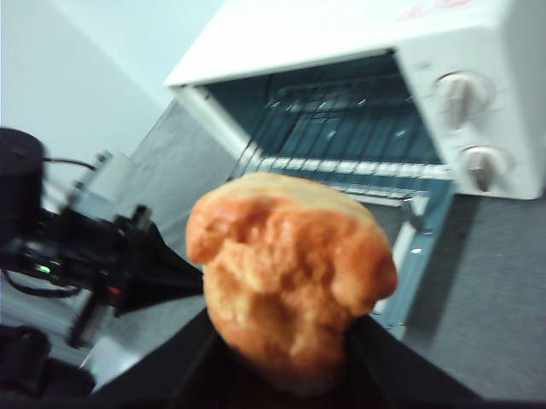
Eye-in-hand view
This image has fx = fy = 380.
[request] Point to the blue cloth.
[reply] No blue cloth in view, so I can't say.
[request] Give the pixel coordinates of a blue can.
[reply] I'd need a view that shows the blue can, and this one doesn't.
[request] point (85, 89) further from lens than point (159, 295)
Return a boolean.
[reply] true
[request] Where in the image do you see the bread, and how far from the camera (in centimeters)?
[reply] (290, 273), 8 cm
